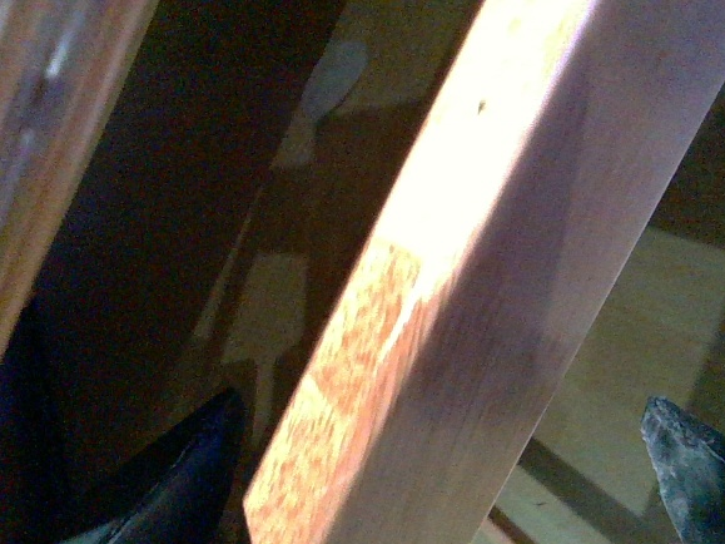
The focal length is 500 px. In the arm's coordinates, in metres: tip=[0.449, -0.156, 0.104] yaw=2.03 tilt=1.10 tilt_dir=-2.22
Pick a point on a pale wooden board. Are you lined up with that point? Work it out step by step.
Pale wooden board: at (501, 252)
Spot straight below the gripper: (443, 413)
Gap right in the picture: about 0.028 m
Gap up in the picture: about 0.018 m
Picture right, in the arm's axes = (cos(yaw), sin(yaw)) = (cos(2.03), sin(2.03)) = (-0.443, 0.896)
Picture up, in the arm's axes = (-sin(yaw), cos(yaw)) = (-0.896, -0.443)
Move = gap right * picture right + gap up * picture up = 0.028 * (-0.443, 0.896) + 0.018 * (-0.896, -0.443) = (-0.029, 0.017) m
New position = tip + move = (0.449, -0.156) + (-0.029, 0.017) = (0.420, -0.139) m
Length of the move = sqrt((-0.029)^2 + 0.017^2) = 0.034 m
Lined up (within 0.02 m)? 0.034 >= 0.02, so no
